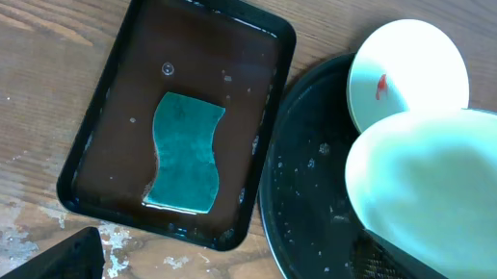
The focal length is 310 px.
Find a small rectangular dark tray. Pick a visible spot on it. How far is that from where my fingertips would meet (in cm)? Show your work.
Where the fingertips would meet: at (225, 245), depth ≈ 9.5 cm
Small rectangular dark tray: at (196, 53), depth ≈ 36.5 cm
Forward = object depth − fingertip depth = 36.5 − 9.5 = 27.0 cm
Right of the fingertips ≈ -3.7 cm
Down from the fingertips ≈ -12.9 cm
Straight-line distance = √(forward² + right² + down²) = √(27.0² + (-3.7)² + (-12.9)²) = 30.2 cm
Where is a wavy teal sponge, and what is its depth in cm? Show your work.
Location: (185, 154)
Edges: (179, 211), (192, 98)
Apparent size = √((192 − 179)² + (211 − 98)²) = 114 px
True size ≈ 11.8 cm
Distance = focal length × true size / apparent size = 310 × 11.8 / 114 = 32.1 cm
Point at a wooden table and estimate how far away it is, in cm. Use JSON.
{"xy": [4, 76], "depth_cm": 31.5}
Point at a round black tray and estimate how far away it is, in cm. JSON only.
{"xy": [302, 201], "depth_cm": 37.1}
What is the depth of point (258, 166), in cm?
35.7
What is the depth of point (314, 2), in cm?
42.8
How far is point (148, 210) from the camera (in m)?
0.329
